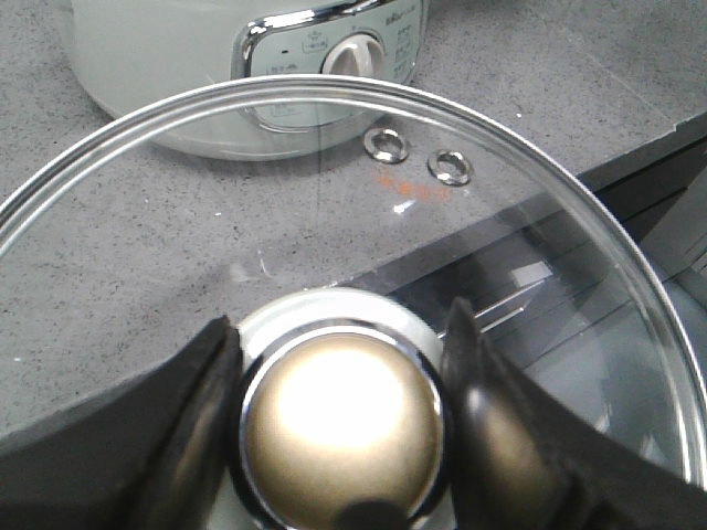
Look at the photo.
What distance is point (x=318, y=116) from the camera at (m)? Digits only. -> 0.313
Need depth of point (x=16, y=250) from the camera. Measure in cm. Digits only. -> 31.7
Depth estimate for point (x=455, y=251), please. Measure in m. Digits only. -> 0.354
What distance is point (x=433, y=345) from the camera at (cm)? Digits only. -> 12.1
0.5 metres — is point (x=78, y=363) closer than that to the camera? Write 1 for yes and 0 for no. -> 1
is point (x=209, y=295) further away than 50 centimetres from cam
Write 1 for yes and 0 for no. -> 0
